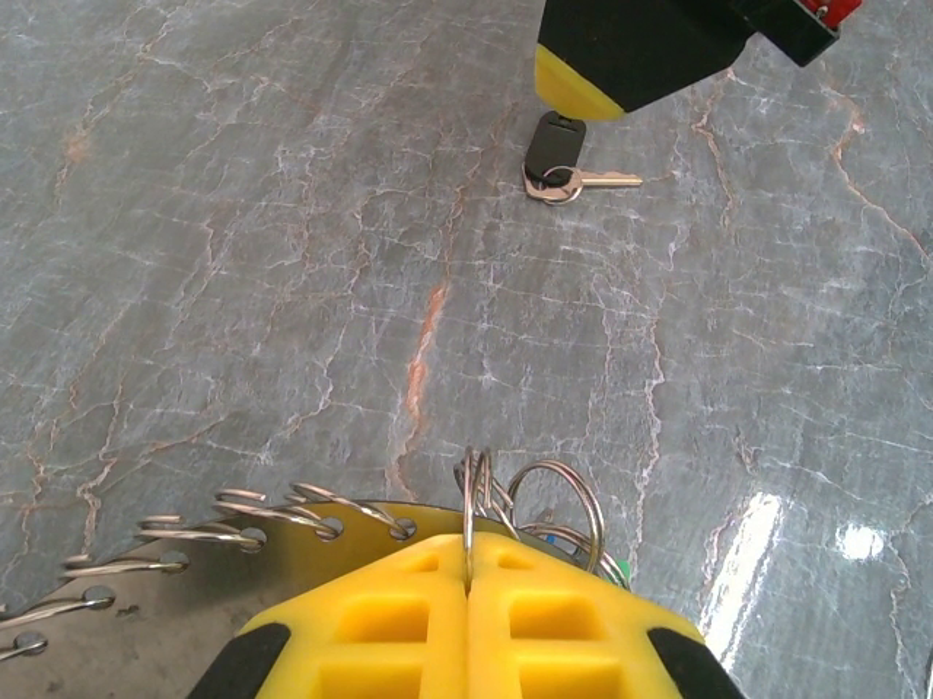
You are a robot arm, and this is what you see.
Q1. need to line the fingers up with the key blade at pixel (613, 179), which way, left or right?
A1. Right

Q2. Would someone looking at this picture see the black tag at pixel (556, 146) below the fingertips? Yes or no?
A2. No

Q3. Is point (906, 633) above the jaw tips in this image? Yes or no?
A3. No

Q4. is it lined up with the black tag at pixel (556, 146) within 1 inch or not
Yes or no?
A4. No

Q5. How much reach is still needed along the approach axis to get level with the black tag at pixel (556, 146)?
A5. 192 millimeters

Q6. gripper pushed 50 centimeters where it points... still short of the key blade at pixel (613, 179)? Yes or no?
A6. No

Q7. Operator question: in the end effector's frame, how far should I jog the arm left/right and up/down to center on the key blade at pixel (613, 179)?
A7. Right by 63 millimeters, then up by 30 millimeters

